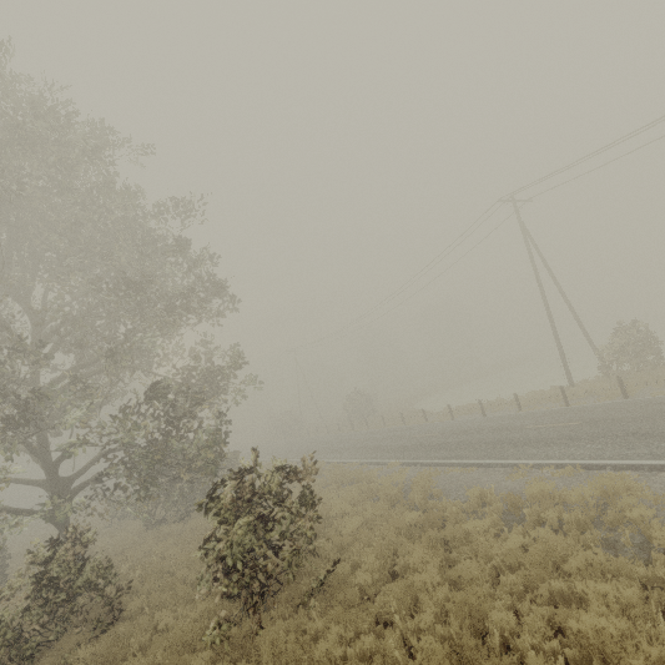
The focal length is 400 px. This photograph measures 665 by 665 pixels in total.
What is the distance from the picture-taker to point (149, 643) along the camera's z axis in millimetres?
8006

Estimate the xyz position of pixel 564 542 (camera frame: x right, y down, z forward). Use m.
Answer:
(3.92, 3.56, 6.47)

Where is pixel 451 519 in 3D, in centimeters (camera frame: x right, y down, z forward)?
(277, 440, 900)

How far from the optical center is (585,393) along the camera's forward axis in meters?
19.7

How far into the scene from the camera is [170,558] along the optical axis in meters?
13.5

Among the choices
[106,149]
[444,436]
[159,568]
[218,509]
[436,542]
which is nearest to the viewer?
[218,509]

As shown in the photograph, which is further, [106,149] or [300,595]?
[106,149]

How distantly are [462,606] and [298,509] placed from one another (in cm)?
353

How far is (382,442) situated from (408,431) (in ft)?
7.41

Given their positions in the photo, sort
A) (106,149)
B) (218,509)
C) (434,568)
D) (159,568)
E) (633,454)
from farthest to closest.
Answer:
1. (106,149)
2. (159,568)
3. (633,454)
4. (218,509)
5. (434,568)

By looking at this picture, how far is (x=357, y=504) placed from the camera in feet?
42.8

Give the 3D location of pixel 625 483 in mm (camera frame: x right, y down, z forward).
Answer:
(6315, 3283, 8323)

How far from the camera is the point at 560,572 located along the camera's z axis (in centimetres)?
596

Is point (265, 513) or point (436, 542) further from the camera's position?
point (436, 542)

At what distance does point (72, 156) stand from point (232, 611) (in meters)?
14.1

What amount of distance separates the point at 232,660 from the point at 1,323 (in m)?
14.3

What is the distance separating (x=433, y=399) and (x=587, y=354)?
18591mm

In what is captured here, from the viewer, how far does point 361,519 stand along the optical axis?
426 inches

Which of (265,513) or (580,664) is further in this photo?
(265,513)

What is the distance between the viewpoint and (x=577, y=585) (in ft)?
16.9

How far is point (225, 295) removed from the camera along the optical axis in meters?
18.1

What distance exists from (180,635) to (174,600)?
2889mm
